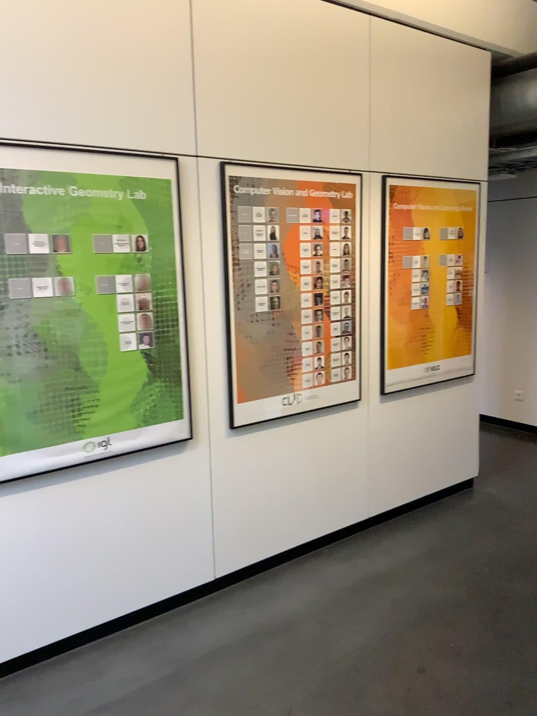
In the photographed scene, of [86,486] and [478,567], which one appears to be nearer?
[86,486]

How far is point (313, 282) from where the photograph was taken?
3.20 metres

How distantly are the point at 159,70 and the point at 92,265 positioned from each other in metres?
0.90

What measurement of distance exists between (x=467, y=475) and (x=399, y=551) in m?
1.13

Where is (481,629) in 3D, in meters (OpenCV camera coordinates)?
(0.96, 1.26, 2.68)

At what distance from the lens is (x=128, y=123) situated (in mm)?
2504

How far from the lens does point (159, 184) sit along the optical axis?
2605 millimetres

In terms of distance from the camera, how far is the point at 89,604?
2.65m

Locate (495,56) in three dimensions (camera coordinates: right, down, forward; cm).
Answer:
(158, -204, 413)

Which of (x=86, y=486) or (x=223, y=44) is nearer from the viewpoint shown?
(x=86, y=486)

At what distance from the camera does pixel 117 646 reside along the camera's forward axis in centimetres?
262

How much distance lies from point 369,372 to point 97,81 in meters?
2.13

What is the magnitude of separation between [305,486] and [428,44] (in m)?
2.71

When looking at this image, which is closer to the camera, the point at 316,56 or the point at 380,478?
the point at 316,56

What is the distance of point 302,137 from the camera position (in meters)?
3.08

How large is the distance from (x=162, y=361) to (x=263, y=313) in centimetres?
60

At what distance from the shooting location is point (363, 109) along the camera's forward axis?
130 inches

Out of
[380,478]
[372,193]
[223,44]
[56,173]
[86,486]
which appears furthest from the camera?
[380,478]

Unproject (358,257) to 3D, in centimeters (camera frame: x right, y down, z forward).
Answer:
(52, -53, 340)

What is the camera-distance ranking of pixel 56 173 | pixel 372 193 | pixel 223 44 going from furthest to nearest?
1. pixel 372 193
2. pixel 223 44
3. pixel 56 173

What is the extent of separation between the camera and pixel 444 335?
13.0ft

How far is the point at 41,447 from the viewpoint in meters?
2.42

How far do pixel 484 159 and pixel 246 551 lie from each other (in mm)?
2950
